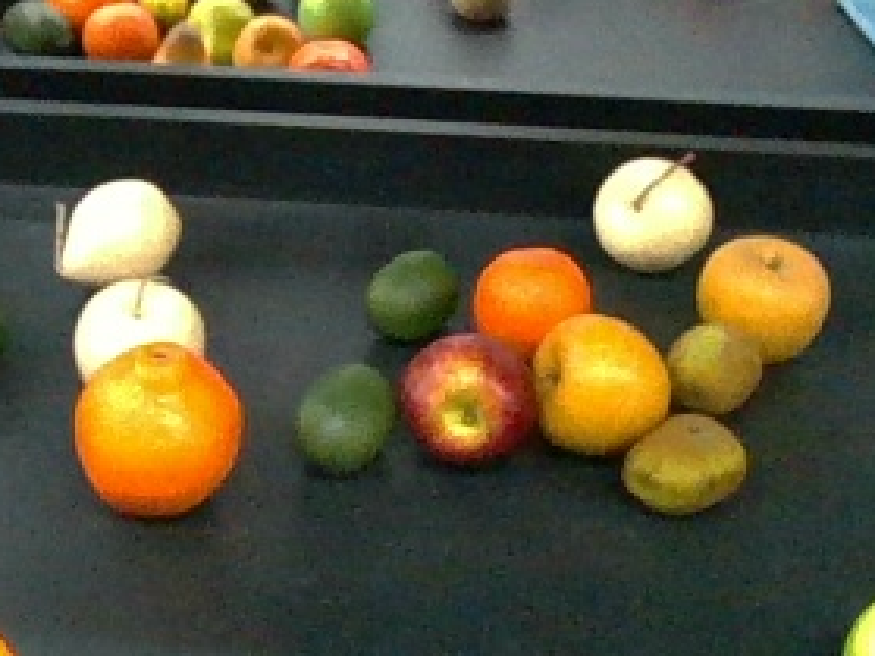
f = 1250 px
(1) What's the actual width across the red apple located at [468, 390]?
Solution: 3 in.
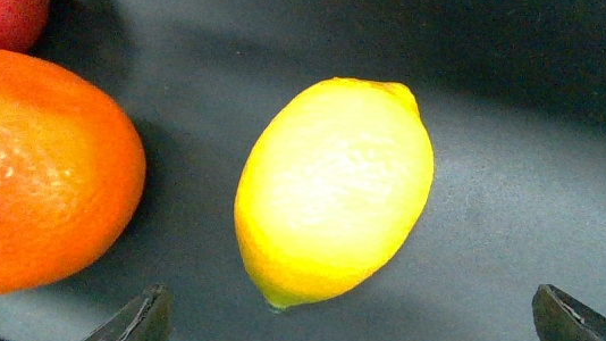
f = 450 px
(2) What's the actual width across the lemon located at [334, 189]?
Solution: 3 in.
